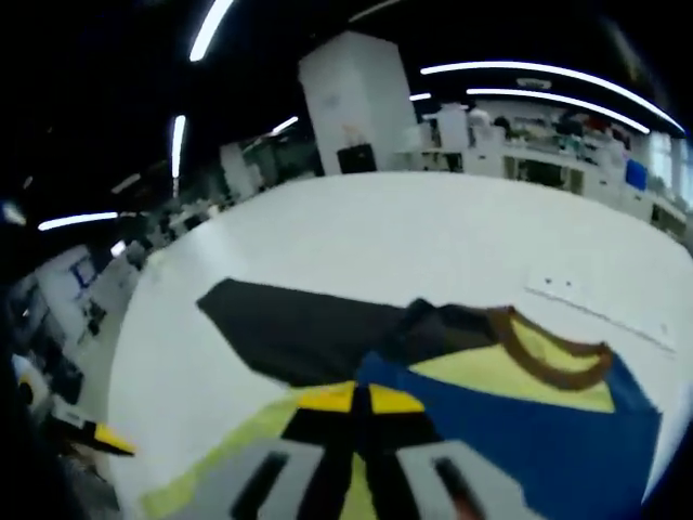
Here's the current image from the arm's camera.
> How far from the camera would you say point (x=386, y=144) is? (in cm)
232.7 centimeters
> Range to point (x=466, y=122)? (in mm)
1591 millimeters
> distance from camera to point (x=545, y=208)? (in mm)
383 millimeters
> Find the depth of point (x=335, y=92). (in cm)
209.5 centimeters
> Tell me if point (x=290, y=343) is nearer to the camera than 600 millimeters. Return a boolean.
true
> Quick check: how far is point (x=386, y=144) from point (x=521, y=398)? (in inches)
109.0 inches
